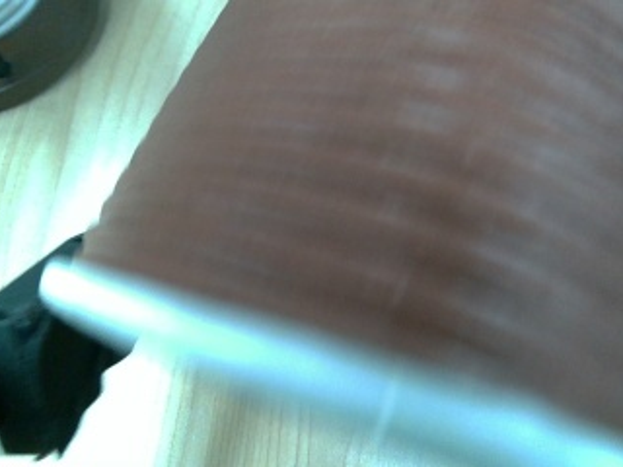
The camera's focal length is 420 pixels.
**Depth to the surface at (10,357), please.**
0.062 m

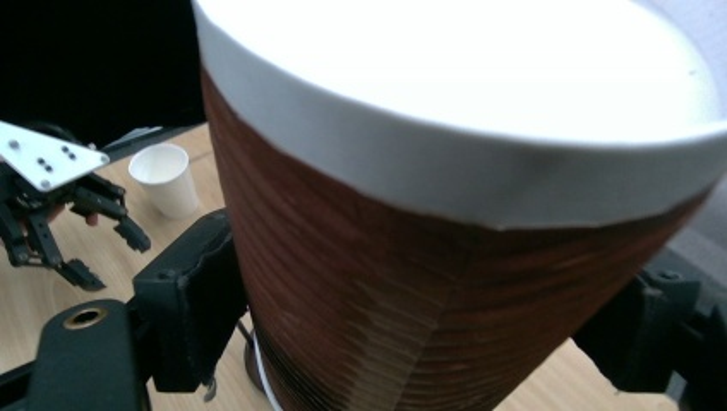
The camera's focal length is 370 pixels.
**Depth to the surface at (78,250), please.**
0.503 m

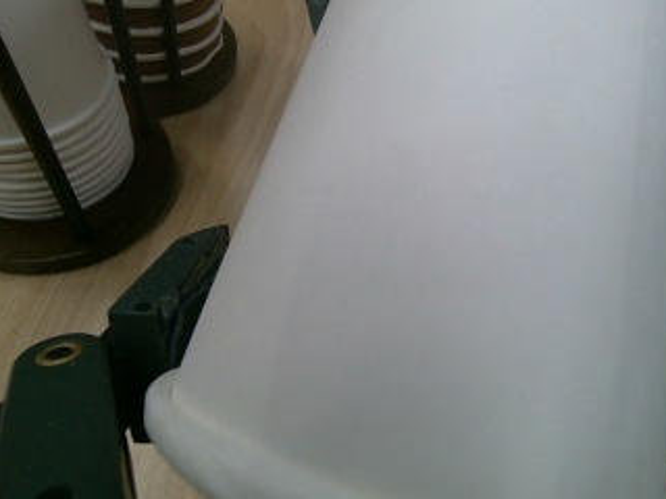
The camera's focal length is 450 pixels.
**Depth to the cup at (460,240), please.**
0.060 m

